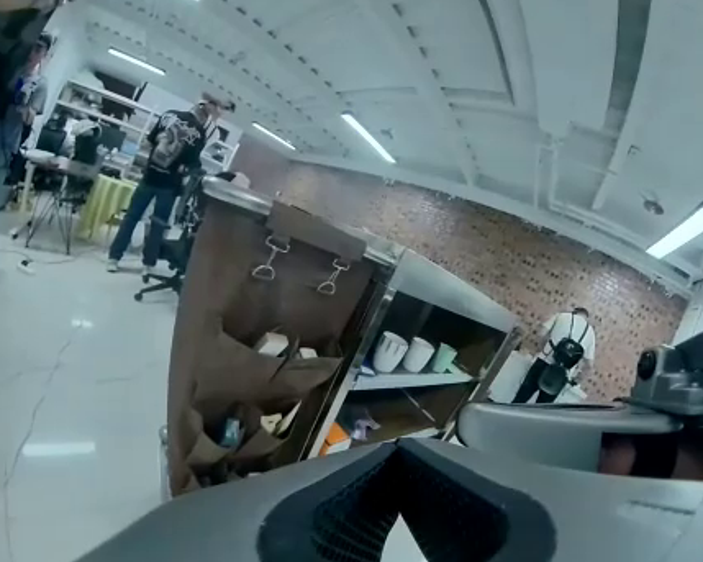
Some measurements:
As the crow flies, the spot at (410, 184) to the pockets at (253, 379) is 409.3 centimeters.
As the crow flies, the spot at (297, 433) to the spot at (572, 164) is 303.4 centimeters.
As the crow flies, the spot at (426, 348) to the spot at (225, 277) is 55.9 centimeters.
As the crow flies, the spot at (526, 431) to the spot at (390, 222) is 401.0 centimeters.
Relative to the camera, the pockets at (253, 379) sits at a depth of 36.4 centimeters.
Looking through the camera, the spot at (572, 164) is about 178.3 centimeters away.
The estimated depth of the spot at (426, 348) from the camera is 67.2 centimeters.
